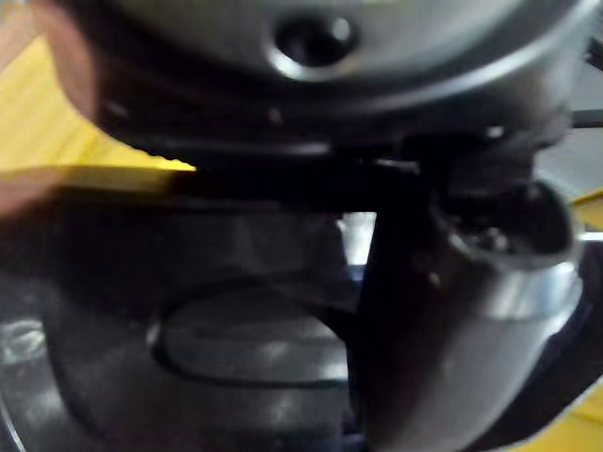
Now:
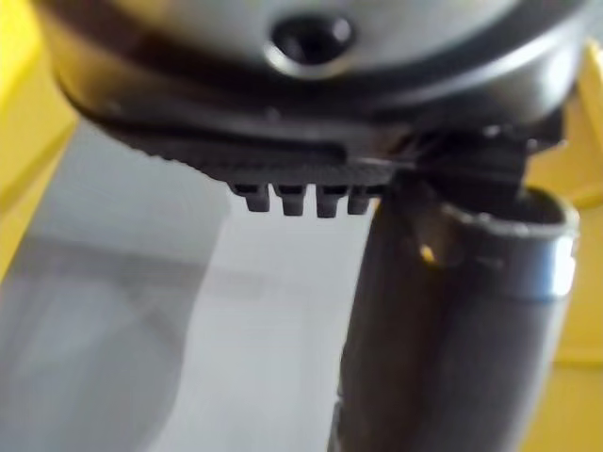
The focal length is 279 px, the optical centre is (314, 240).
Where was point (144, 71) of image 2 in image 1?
on the gripper
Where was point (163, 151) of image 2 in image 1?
on the gripper
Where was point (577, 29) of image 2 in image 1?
on the gripper
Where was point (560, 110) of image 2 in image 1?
on the gripper
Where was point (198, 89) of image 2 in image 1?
on the gripper
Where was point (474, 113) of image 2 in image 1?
on the gripper
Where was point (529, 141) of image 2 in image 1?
on the gripper
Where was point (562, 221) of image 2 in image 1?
on the gripper
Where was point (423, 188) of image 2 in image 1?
on the gripper
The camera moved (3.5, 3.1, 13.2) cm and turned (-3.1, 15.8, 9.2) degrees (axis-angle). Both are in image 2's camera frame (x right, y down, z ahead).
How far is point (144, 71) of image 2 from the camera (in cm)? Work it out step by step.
Same point in image 1: it moves with the camera, so can't triangulate
Depth by eye ~ 3.9 cm
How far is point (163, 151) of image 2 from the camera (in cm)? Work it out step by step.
Same point in image 1: it moves with the camera, so can't triangulate
Depth by eye ~ 5.1 cm
